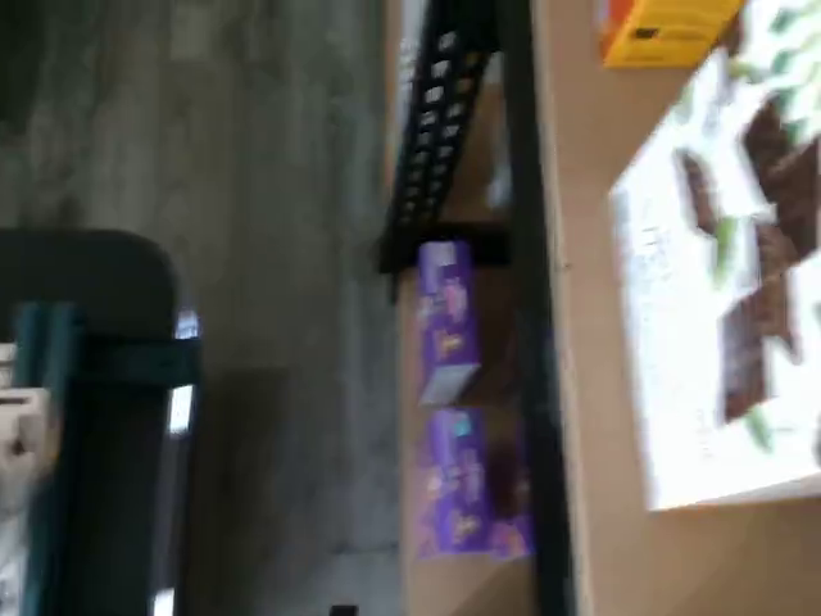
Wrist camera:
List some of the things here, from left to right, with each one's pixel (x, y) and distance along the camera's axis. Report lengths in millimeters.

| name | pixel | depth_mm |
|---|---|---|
| purple box | [448, 327] | 819 |
| purple box | [454, 519] | 759 |
| orange box | [631, 32] | 356 |
| white cardboard box | [717, 232] | 257 |

